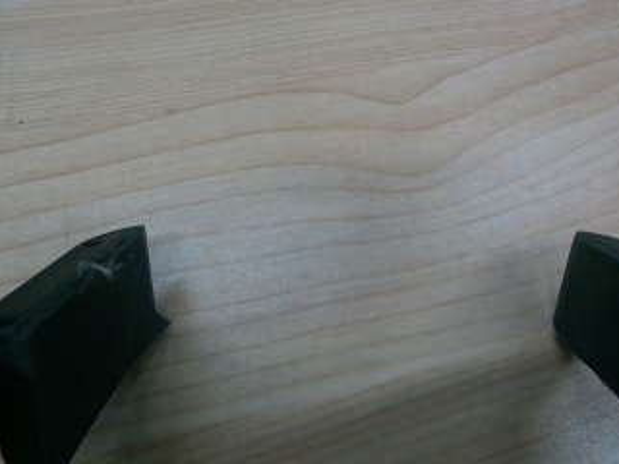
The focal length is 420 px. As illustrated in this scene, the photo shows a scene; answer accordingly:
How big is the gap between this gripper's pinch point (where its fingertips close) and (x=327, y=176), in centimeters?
2.3

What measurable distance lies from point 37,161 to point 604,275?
136 millimetres

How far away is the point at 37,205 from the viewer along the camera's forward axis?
0.365 feet

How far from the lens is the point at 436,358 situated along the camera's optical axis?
0.307 feet

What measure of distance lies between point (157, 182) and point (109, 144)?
0.80 inches

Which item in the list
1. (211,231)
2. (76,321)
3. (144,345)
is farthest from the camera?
(211,231)

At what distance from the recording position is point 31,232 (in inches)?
4.25

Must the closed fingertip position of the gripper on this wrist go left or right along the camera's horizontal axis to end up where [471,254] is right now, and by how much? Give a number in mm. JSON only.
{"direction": "right", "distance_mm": 29}

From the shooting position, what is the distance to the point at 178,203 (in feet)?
0.36

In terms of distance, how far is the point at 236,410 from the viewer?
0.09 meters

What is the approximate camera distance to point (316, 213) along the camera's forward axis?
10.9 cm

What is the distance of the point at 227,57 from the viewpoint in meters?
0.13

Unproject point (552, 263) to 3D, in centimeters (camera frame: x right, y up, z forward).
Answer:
(6.0, -0.8, 10.2)

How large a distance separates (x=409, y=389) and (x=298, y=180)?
0.06 m

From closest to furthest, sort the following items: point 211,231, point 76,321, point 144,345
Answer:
point 76,321
point 144,345
point 211,231

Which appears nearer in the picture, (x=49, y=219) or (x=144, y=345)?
(x=144, y=345)

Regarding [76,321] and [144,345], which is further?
[144,345]

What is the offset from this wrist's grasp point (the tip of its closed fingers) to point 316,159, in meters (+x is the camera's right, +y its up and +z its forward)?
(-0.009, 0.028, 0.003)

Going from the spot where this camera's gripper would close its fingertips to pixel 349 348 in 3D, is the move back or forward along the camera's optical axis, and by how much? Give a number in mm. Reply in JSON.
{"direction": "back", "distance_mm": 19}

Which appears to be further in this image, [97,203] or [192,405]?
[97,203]

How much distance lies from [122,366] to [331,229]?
57 millimetres

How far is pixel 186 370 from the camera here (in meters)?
0.09

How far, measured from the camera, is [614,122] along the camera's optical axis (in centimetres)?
12.0

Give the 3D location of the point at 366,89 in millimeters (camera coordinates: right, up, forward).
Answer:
(17, 43, 127)

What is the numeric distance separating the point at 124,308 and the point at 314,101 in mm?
80

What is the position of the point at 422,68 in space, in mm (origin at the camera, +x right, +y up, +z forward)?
(35, 51, 130)
